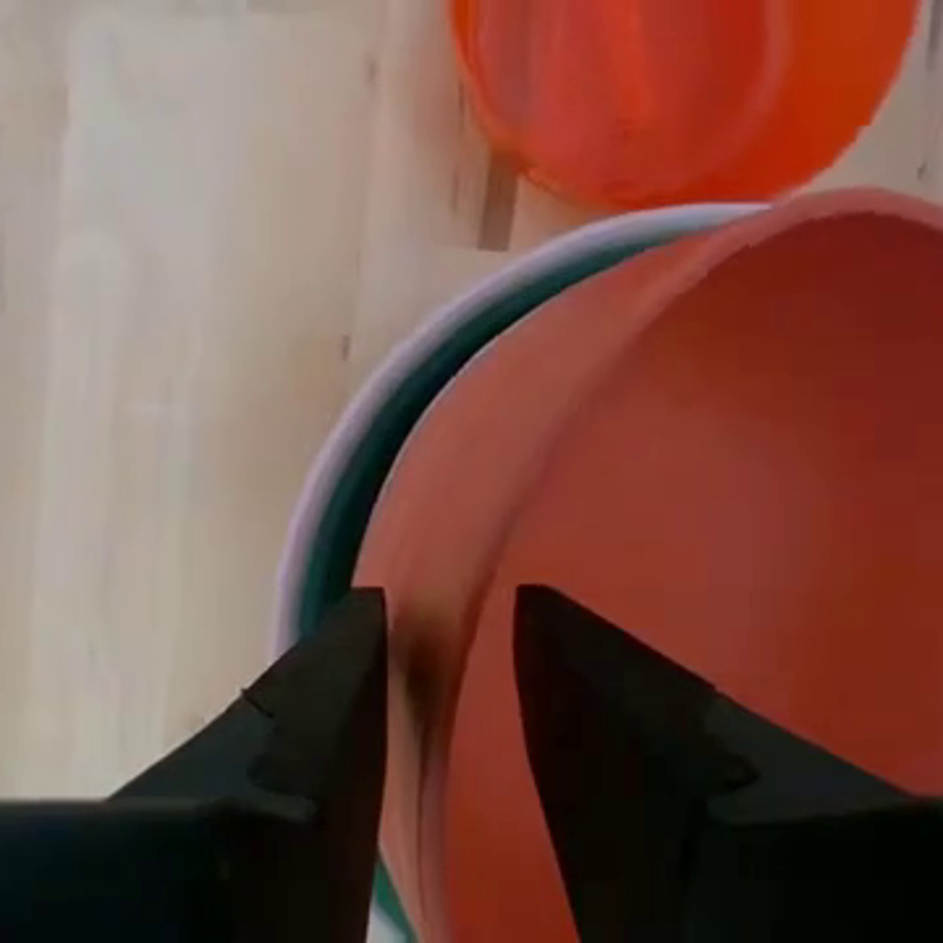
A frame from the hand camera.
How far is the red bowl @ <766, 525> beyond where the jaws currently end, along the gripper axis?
About 0.055 m, forward only.
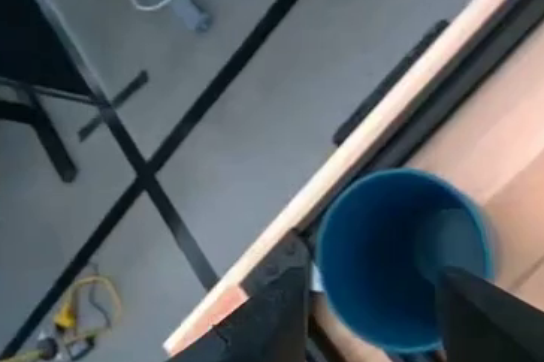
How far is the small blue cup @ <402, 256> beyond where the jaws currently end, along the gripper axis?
About 0.169 m, forward only.
